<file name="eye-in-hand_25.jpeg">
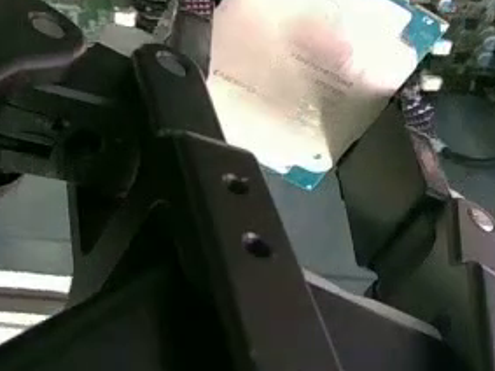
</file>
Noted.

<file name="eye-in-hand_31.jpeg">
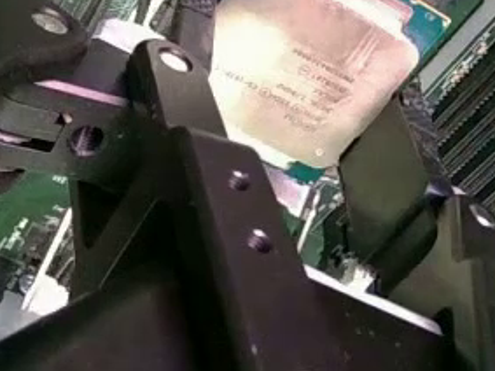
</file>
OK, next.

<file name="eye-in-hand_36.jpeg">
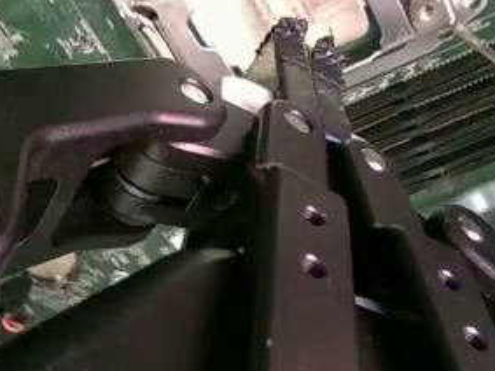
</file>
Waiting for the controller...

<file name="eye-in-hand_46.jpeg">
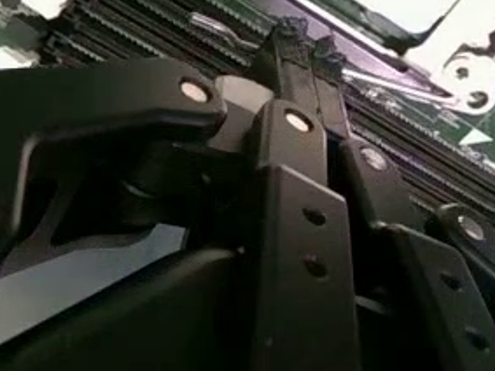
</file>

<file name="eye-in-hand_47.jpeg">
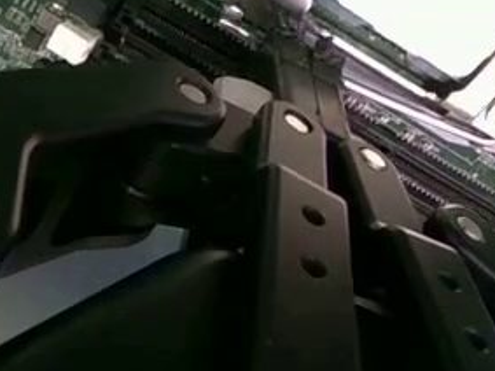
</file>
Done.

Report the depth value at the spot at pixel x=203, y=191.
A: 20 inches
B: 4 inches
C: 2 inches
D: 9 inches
B
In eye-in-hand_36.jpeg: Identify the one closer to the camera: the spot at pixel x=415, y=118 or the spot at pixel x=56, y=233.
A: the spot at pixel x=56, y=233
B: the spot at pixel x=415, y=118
A
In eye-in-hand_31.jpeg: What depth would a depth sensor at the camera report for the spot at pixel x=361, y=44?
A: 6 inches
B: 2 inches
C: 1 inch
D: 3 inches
A
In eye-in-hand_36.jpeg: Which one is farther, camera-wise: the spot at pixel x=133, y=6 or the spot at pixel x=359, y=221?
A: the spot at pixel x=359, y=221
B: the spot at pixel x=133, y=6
B
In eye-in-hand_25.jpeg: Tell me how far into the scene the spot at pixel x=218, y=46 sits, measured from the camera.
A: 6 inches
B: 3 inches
A
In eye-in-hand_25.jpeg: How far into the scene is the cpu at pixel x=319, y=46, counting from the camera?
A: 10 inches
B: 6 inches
B
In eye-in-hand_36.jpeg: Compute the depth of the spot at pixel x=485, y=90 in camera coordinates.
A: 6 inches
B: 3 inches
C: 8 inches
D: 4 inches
C
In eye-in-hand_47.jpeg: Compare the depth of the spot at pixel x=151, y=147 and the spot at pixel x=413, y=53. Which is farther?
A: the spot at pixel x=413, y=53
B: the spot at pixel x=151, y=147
A
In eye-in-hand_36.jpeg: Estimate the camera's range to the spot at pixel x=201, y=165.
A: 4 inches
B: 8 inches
A
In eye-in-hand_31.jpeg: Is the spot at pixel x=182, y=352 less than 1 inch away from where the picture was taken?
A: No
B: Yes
A
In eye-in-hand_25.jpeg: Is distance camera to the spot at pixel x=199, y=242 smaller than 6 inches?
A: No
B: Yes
B
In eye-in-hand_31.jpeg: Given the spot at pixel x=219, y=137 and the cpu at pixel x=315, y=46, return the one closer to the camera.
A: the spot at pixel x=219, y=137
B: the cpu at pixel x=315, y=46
A
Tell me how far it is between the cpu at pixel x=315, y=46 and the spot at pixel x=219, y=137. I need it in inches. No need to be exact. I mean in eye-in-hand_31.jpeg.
2 inches
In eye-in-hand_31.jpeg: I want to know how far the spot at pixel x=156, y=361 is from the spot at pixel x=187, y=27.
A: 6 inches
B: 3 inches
B
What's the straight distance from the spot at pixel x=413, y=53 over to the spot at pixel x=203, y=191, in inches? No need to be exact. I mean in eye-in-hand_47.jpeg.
3 inches
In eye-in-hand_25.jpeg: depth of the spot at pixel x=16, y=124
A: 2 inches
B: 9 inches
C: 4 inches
C
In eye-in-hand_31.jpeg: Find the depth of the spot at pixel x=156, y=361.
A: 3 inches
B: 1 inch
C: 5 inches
A
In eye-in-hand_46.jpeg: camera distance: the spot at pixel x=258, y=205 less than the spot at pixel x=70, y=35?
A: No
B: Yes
B
